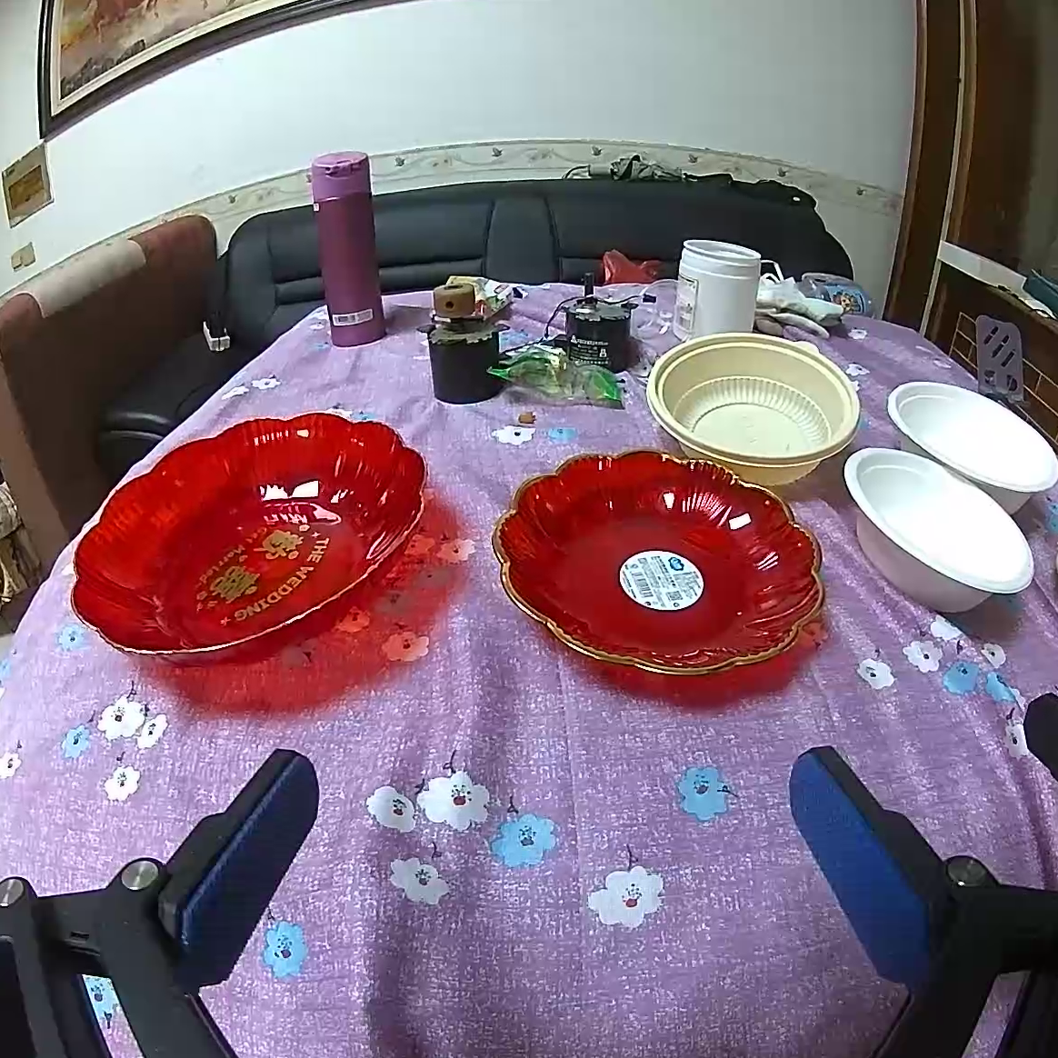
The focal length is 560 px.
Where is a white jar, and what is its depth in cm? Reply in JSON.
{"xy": [715, 289], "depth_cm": 47.3}
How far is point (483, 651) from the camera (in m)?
0.25
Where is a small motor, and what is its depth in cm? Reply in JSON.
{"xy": [599, 335], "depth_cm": 44.6}
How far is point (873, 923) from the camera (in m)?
0.07
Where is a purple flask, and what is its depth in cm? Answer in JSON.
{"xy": [348, 252], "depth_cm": 47.8}
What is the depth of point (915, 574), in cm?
24.0
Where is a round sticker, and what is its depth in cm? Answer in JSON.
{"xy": [657, 560], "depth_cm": 29.3}
